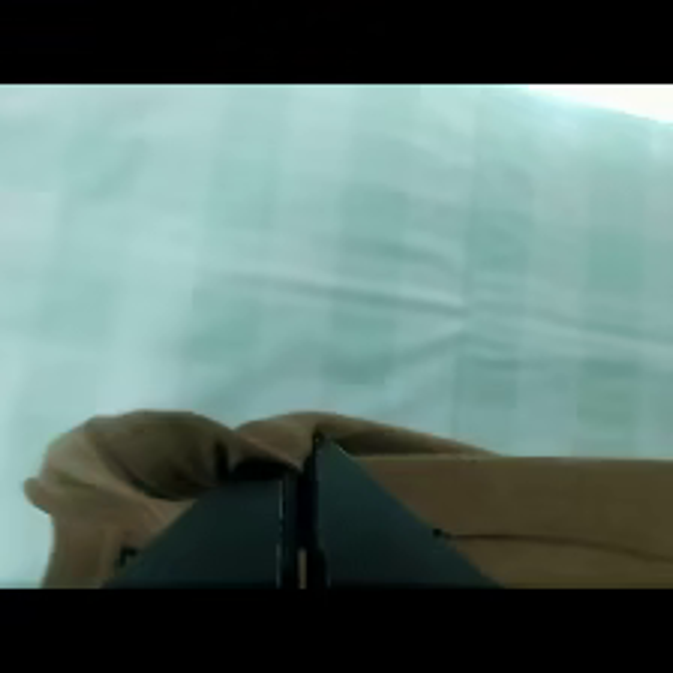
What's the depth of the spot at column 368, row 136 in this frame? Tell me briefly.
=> Around 0.434m.
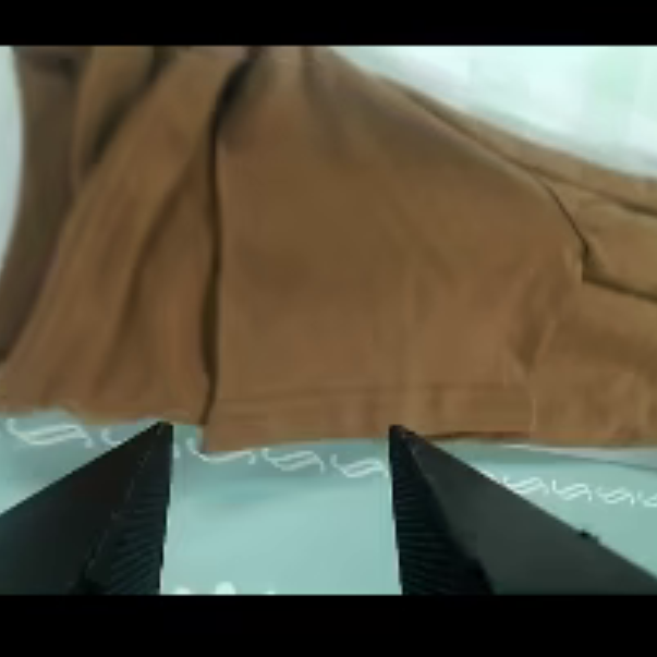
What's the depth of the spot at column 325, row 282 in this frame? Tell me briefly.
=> Around 0.337m.
